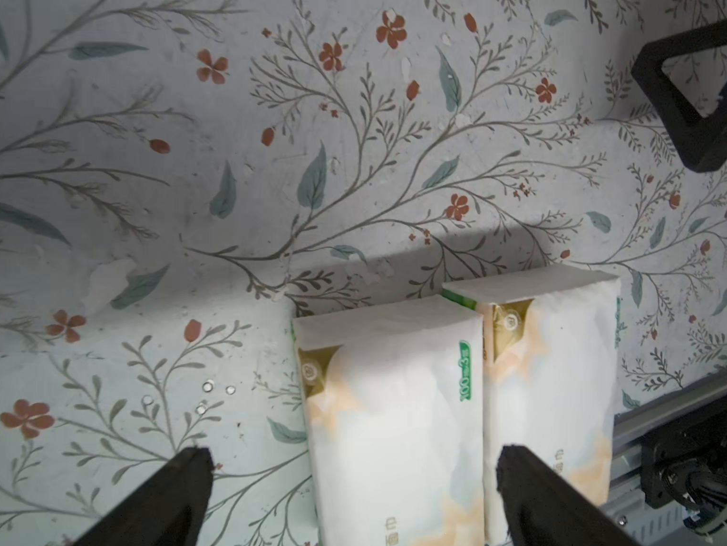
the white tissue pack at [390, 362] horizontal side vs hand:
right
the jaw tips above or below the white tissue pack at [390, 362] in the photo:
below
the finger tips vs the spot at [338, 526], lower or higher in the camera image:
higher
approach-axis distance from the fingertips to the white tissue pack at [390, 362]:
4.5 cm
